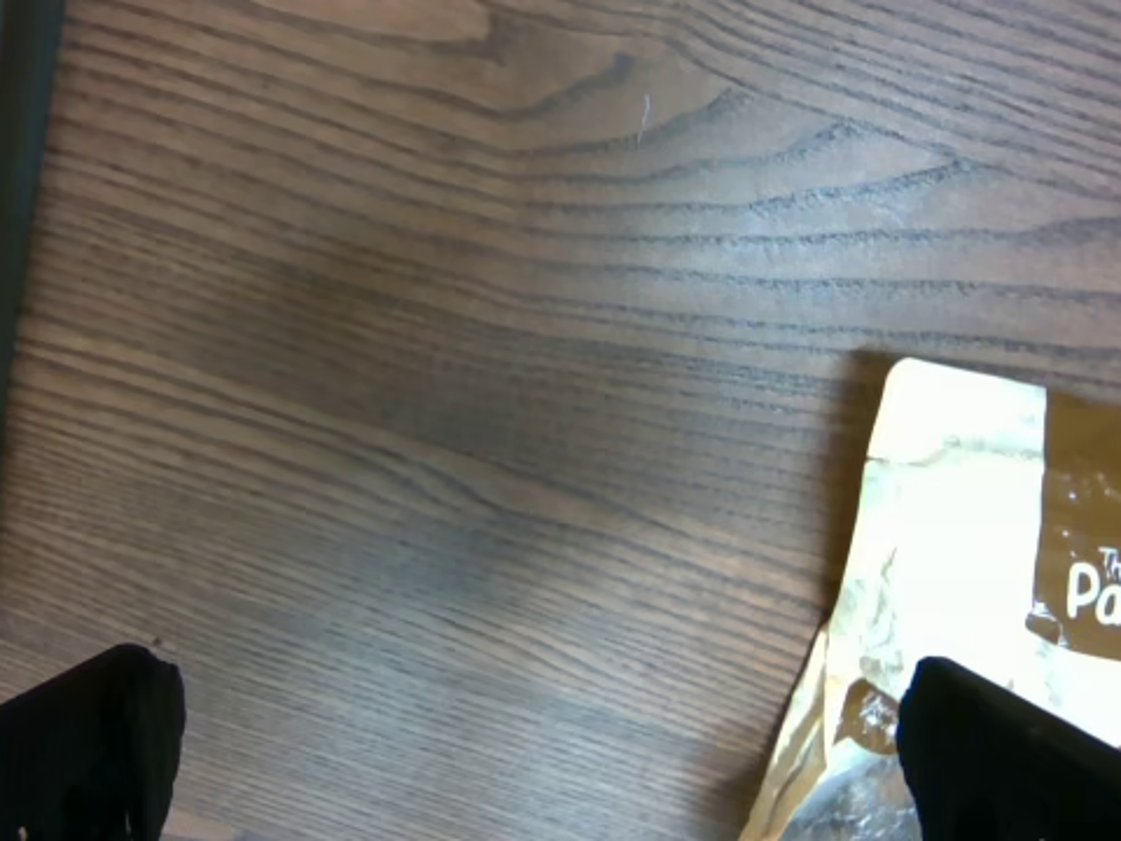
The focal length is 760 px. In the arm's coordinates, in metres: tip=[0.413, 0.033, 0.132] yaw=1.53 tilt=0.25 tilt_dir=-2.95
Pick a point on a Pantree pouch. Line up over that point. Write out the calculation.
Pantree pouch: at (1061, 564)
Spot straight below the gripper: (558, 436)
Error right in the image ≈ 0.129 m
Error up in the image ≈ -0.022 m
Image right, in the arm's axes = (cos(yaw), sin(yaw)) = (cos(1.53), sin(1.53)) = (0.041, 0.999)
Image up, in the arm's axes = (-sin(yaw), cos(yaw)) = (-0.999, 0.041)
Move = error right · image right + error up · image up = 0.129 · (0.041, 0.999) + (-0.022) · (-0.999, 0.041) = (0.027, 0.128) m
New position = tip + move = (0.413, 0.033) + (0.027, 0.128) = (0.440, 0.161) m
Length of the move = √(0.027² + 0.128²) = 0.131 m
Lined up before the move (within 0.02 m)? 0.131 ≥ 0.02, so no
